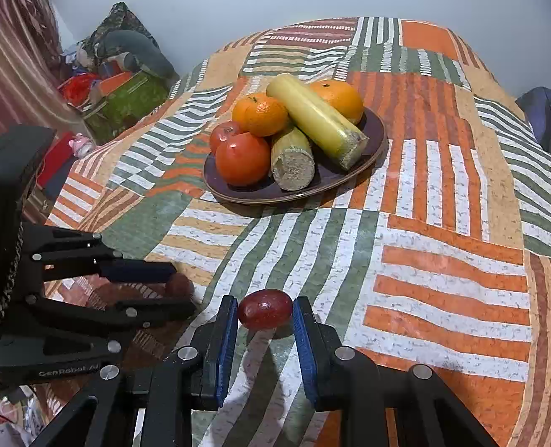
**Need to know the nearer one: the tablecloth seen at column 416, row 232 or the spot at pixel column 236, row 437.**
the spot at pixel column 236, row 437

**What's the 3D distance the spot at pixel column 387, row 100 to the tablecloth seen at column 416, row 232? Answer in meters.**
0.217 meters

**Of the spot at pixel column 302, row 102 and the spot at pixel column 387, row 100, which is a longer way from the camera?**
the spot at pixel column 387, row 100

**Does the spot at pixel column 248, row 314 lie beyond 0.05 meters of the camera?**
yes

**Now find how far the spot at pixel column 326, row 278 is from the spot at pixel column 415, row 184. Answer in meters.**
0.106 meters

**how far away is the spot at pixel column 415, row 184 from the camera in this shot
Answer in meters.**
0.183 meters

**Estimate the distance from the camera to the spot at pixel column 357, row 308. Answer in meters.**
0.135 meters

**Camera-to-spot at pixel column 326, row 278 range? Answer in meters.**
0.158 meters

